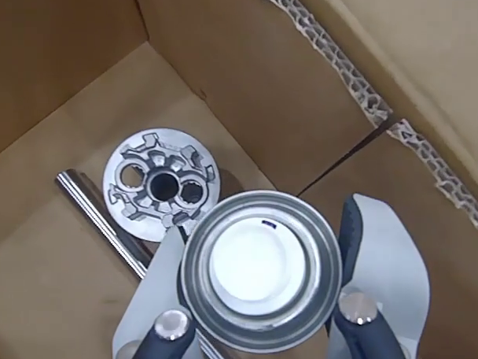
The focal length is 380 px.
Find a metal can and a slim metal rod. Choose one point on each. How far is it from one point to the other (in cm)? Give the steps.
Metal can: at (262, 263), depth ~ 9.1 cm
Slim metal rod: at (73, 185), depth ~ 22.9 cm
Offset in the image plane ~ 12.3 cm
Depth offset = 22.9 - 9.1 = 13.8 cm
Straight-line distance = sqrt(offset in the image plane**2 + depth offset**2) = sqrt(12.3**2 + 13.8**2) = 18.5 cm
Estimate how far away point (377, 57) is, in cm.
9.6
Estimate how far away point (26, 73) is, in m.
0.194
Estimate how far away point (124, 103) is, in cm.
24.5
